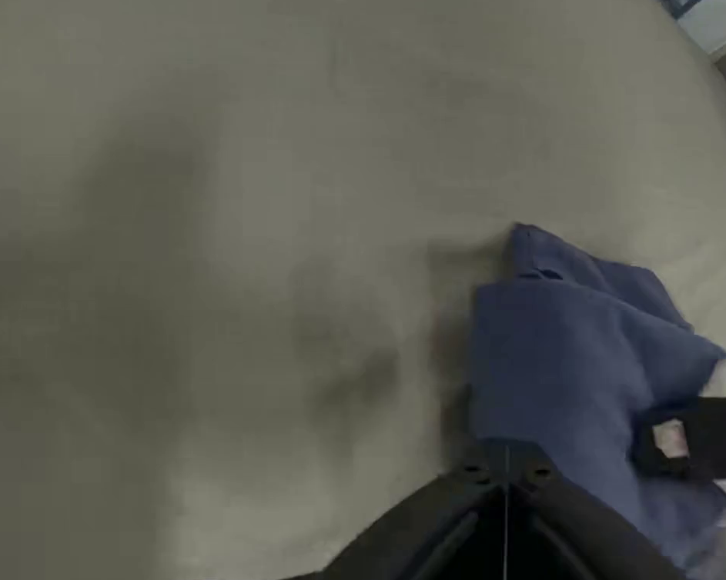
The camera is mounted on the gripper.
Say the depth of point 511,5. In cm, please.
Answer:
32.7 cm.
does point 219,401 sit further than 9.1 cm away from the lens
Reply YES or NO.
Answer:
YES.
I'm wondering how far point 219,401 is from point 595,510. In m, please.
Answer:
0.122 m.
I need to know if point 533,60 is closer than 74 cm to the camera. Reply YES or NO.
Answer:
YES.
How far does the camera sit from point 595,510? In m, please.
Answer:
0.068 m.
